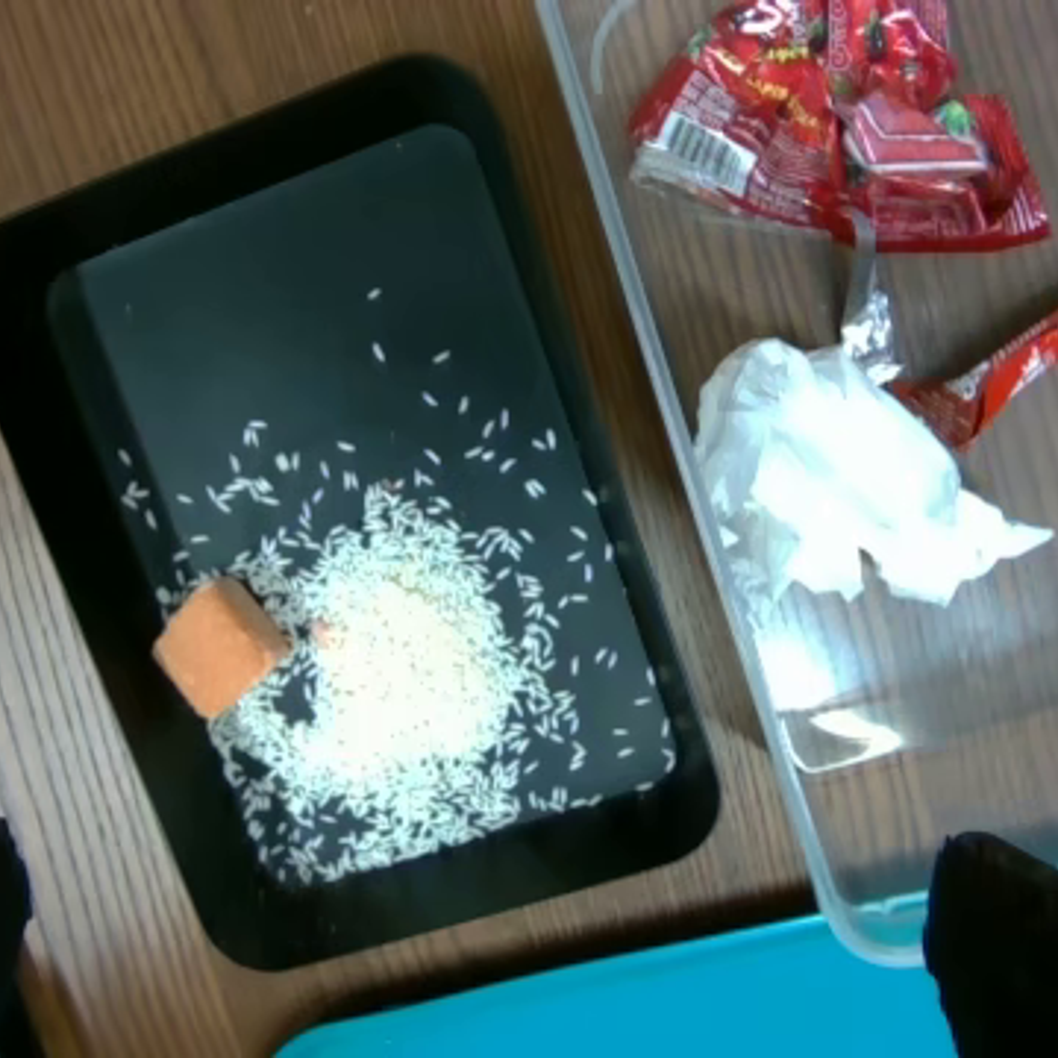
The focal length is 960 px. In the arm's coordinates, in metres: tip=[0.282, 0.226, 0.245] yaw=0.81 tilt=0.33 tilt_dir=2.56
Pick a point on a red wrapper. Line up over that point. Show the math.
Red wrapper: at (800, 72)
Spot straight below the gripper: (519, 537)
Offset right in the picture ≈ 0.086 m
Offset up in the picture ≈ 0.151 m
Picture right, in the arm's axes = (cos(yaw), sin(yaw)) = (cos(0.81), sin(0.81)) = (0.689, 0.724)
Picture up, in the arm's axes = (-sin(yaw), cos(yaw)) = (-0.724, 0.689)
Move = offset right · picture right + offset up · picture up = 0.086 · (0.689, 0.724) + 0.151 · (-0.724, 0.689) = (-0.050, 0.166) m
Goal = tip + move = (0.282, 0.226) + (-0.050, 0.166) = (0.232, 0.392) m
Length of the move = √((-0.050)² + 0.166²) = 0.173 m
Already lined up (within 0.02 m)? 0.173 ≥ 0.02, so no
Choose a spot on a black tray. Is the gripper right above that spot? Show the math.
Black tray: at (119, 412)
Spot straight below the gripper: (519, 537)
Offset right in the picture ≈ -0.145 m
Offset up in the picture ≈ 0.042 m
Picture right, in the arm's axes = (cos(yaw), sin(yaw)) = (cos(0.81), sin(0.81)) = (0.689, 0.724)
Picture up, in the arm's axes = (-sin(yaw), cos(yaw)) = (-0.724, 0.689)
Move = offset right · picture right + offset up · picture up = -0.145 · (0.689, 0.724) + 0.042 · (-0.724, 0.689) = (-0.130, -0.076) m
Goal = tip + move = (0.282, 0.226) + (-0.130, -0.076) = (0.152, 0.150) m
Length of the move = √((-0.130)² + (-0.076)²) = 0.151 m
Lined up (within 0.02 m)? 0.151 ≥ 0.02, so no
